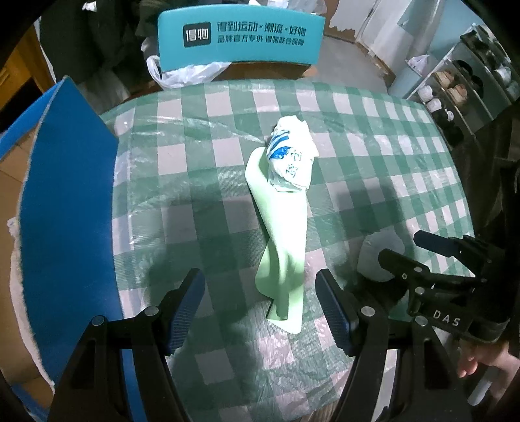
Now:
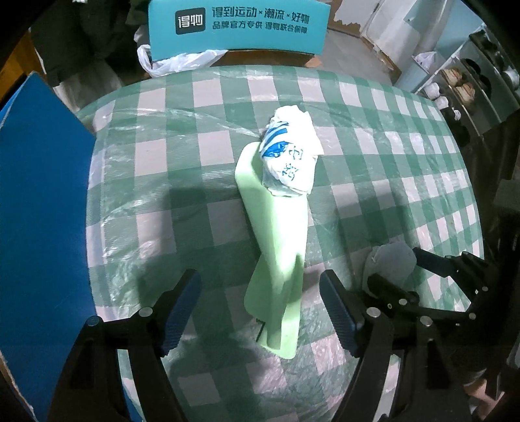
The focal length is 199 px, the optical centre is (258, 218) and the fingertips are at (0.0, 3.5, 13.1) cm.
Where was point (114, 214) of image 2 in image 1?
[141, 207]
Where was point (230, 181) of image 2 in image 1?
[241, 180]
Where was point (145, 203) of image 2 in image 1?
[168, 197]
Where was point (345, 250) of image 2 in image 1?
[341, 238]
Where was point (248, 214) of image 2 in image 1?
[258, 207]
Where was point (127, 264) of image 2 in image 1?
[153, 249]
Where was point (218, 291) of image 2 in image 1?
[233, 272]
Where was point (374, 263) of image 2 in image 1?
[370, 246]
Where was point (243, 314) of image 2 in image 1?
[255, 292]
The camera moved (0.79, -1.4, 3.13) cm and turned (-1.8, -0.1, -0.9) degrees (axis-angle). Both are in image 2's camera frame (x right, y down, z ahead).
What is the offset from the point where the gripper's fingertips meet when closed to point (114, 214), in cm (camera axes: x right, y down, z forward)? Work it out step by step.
In image 1: (141, 207)
Lens distortion: too large to triangulate
Depth by eye: about 13.3 cm
Right of the camera: about -11.8 cm
Down from the camera: about -0.4 cm
From the fingertips = (right, down, depth) - fingertips = (-11.8, -0.4, 13.3) - (0.0, 3.5, 13.1) = (-11.8, -3.9, 0.2) cm
Would the fingertips close on that exact spot? no
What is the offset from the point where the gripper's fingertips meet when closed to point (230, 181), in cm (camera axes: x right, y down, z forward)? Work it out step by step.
In image 1: (241, 180)
Lens distortion: small
With the camera's turn undone = (241, 180) rotated by (1.8, 0.1, 0.9) degrees = (242, 173)
Disparity in x = 242 - 230 = 12 px
Pixels from centre = 242 - 258 = -16 px
Depth = (focal length * move right - pixels from centre * move ahead) / disparity = (199 * 0.79 - (-16) * 3.13) / 12 = (157.21 - (-50.08)) / 12 = 207.29 / 12 = 17.3 cm
Right of the camera = (x - centre x) * depth / focal length = (230 - 258) * 17.3 / 199 = -2.4 cm
Down from the camera = (y - centre y) * depth / focal length = (181 - 218) * 17.3 / 199 = -3.2 cm
From the fingertips = (right, down, depth) - fingertips = (-2.4, -3.2, 17.3) - (0.0, 3.5, 13.1) = (-2.4, -6.7, 4.2) cm
Would the fingertips close on that exact spot? no
